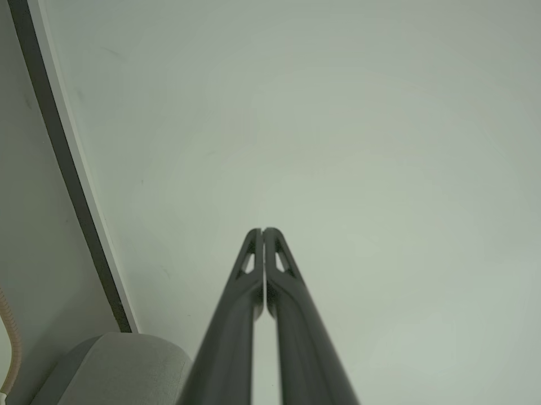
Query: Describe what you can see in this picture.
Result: A dark grey gripper with its two fingers close together points up from the bottom of the view, in front of a large, plain pale surface. A dark strip runs down the left side, with another pale surface beyond it. At the lower left there is a rounded grey object and part of a thin, curved tan cord or tube.
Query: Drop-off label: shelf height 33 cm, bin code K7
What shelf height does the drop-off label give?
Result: The label gives a shelf height of 33 cm.
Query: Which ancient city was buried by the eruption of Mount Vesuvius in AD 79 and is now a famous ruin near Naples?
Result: Pompeii
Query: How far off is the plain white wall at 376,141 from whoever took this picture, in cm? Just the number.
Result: 62.0
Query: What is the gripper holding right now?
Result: Nothing, it is empty.
